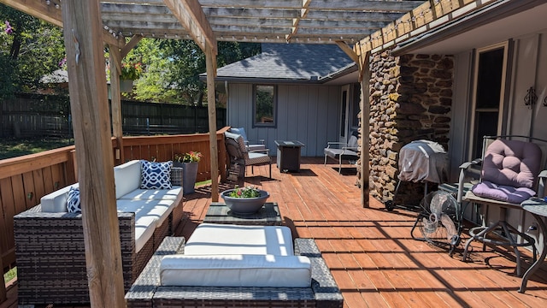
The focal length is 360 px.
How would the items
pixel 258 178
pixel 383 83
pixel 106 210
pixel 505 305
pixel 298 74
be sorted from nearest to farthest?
1. pixel 106 210
2. pixel 505 305
3. pixel 383 83
4. pixel 258 178
5. pixel 298 74

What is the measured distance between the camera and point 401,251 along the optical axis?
12.1 ft

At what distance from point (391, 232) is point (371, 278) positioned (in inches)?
52.7

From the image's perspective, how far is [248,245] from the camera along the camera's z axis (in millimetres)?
2568

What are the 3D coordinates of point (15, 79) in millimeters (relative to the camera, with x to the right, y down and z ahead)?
(-9085, -2637, 12828)

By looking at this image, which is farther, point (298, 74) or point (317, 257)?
point (298, 74)

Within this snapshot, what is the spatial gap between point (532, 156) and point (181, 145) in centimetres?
498

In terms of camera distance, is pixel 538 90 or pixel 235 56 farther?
pixel 235 56

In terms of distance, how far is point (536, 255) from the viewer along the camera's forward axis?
3484 mm

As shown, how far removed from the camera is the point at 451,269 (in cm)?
332

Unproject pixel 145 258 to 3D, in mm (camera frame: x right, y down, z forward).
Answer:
(-1051, 862, 2994)

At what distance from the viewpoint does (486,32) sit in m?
3.79

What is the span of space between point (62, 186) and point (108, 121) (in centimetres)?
298

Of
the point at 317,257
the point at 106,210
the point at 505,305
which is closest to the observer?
the point at 106,210

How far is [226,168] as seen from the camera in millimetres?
7574

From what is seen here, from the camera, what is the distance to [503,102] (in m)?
4.21

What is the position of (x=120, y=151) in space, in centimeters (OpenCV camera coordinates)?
(-231, -3, 547)

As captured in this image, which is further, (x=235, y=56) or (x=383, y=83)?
(x=235, y=56)

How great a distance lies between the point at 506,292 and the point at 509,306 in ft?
0.86

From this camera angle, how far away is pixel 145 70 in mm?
20891

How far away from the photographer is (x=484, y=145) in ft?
13.6

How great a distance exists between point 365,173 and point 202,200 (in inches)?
98.2

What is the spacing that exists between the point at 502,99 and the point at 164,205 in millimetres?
3979
